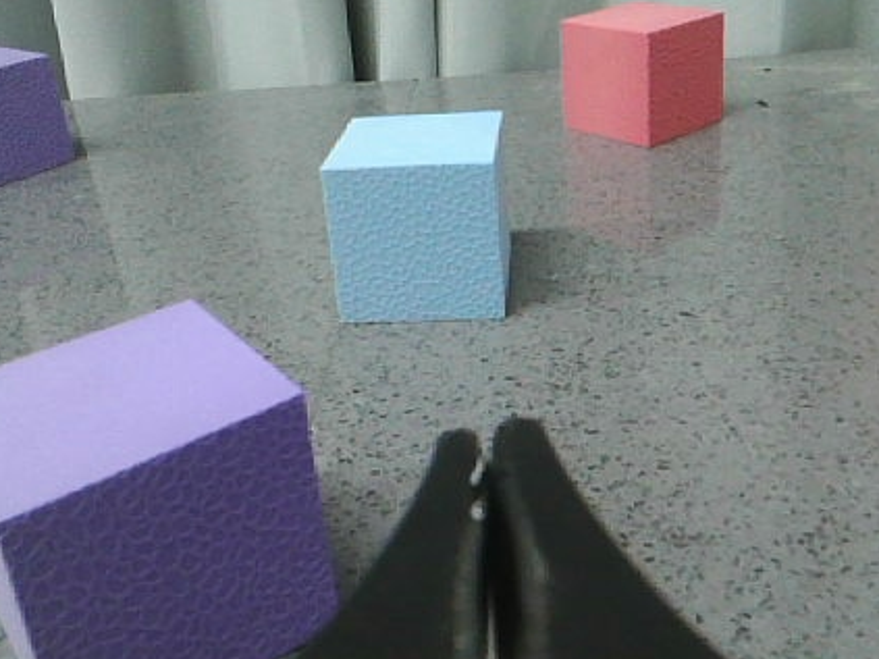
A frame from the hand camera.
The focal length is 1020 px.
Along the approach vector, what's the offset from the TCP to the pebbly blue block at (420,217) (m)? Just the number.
0.233

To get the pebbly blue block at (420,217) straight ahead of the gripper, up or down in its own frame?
down

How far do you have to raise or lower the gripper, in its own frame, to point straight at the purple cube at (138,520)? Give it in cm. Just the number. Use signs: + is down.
5.1

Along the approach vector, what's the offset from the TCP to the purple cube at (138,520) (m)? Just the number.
0.066

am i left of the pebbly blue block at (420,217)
no

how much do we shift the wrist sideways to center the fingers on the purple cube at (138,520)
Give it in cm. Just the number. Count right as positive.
-6.9

